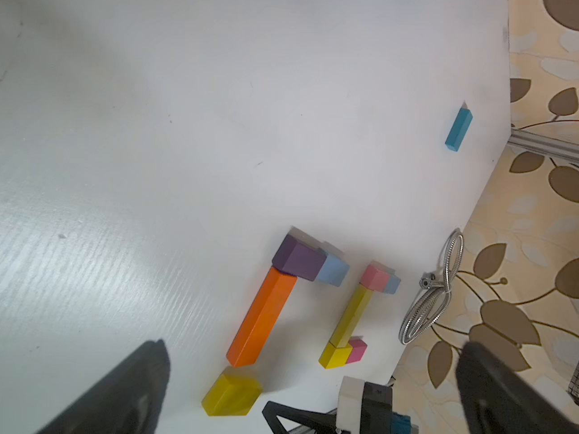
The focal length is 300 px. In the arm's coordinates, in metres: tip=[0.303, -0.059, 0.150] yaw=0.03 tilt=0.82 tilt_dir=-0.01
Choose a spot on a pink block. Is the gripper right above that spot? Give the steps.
Pink block: at (357, 348)
Where the gripper would land: (144, 200)
Gap right in the picture ≈ 0.228 m
Gap up in the picture ≈ -0.351 m
Picture right, in the arm's axes = (cos(yaw), sin(yaw)) = (cos(0.03), sin(0.03)) = (1.000, 0.030)
Picture up, in the arm's axes = (-sin(yaw), cos(yaw)) = (-0.030, 1.000)
Move = gap right * picture right + gap up * picture up = 0.228 * (1.000, 0.030) + (-0.351) * (-0.030, 1.000) = (0.239, -0.344) m
New position = tip + move = (0.303, -0.059) + (0.239, -0.344) = (0.542, -0.403) m
Distance to move = sqrt(0.239^2 + (-0.344)^2) = 0.419 m
Lined up (within 0.02 m)? 0.419 >= 0.02, so no
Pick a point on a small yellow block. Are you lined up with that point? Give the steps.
Small yellow block: at (231, 396)
Where the gripper would land: (144, 200)
Gap right in the picture ≈ 0.020 m
Gap up in the picture ≈ -0.203 m
Picture right, in the arm's axes = (cos(yaw), sin(yaw)) = (cos(0.03), sin(0.03)) = (1.000, 0.030)
Picture up, in the arm's axes = (-sin(yaw), cos(yaw)) = (-0.030, 1.000)
Move = gap right * picture right + gap up * picture up = 0.020 * (1.000, 0.030) + (-0.203) * (-0.030, 1.000) = (0.026, -0.202) m
New position = tip + move = (0.303, -0.059) + (0.026, -0.202) = (0.329, -0.261) m
Distance to move = sqrt(0.026^2 + (-0.202)^2) = 0.204 m
Lined up (within 0.02 m)? 0.204 >= 0.02, so no
